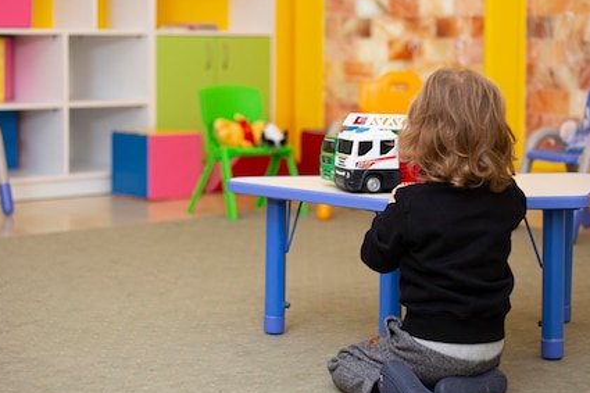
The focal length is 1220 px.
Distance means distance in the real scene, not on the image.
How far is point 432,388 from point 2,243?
254 cm

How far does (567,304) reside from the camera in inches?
149

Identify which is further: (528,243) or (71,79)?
(71,79)

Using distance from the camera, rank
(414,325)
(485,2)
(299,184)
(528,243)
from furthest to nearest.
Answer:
1. (485,2)
2. (528,243)
3. (299,184)
4. (414,325)

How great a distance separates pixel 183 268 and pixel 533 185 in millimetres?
1537

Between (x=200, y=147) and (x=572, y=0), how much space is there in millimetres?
2023

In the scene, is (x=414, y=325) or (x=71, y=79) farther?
(x=71, y=79)

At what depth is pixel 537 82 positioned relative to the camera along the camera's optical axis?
19.9 feet

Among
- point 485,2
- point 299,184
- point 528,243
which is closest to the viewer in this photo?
point 299,184

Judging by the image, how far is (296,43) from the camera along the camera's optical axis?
722 cm

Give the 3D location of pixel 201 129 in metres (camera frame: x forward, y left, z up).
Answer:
(6.85, 0.52, 0.38)

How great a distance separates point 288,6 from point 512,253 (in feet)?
9.49

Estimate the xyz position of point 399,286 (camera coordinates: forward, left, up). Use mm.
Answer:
(3035, -258, -224)

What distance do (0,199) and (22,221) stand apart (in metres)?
0.24

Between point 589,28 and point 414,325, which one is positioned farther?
point 589,28

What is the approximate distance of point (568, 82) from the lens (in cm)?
593

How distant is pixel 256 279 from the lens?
4.32m

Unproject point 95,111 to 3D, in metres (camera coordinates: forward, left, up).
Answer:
(6.83, 1.12, 0.48)

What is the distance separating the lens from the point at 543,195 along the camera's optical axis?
322 centimetres

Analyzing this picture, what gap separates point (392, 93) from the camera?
5.73 meters

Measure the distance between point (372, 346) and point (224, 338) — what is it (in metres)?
0.67

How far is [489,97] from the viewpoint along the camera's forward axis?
9.15 feet

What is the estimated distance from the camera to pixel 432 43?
21.3 ft
